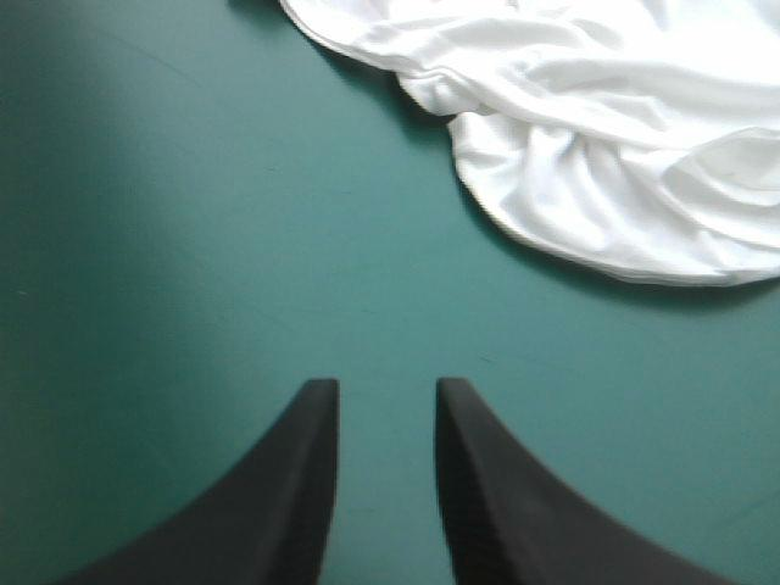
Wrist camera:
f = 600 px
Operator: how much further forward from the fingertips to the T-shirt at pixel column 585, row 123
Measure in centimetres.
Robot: 22 cm
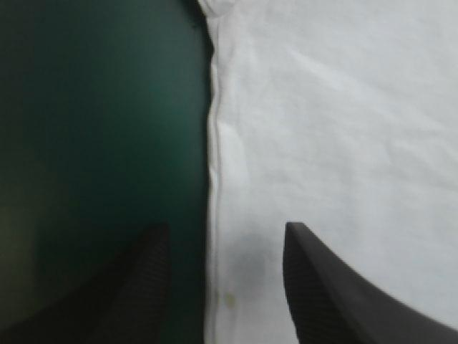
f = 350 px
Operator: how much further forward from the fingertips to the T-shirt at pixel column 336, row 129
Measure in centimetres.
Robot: 3 cm
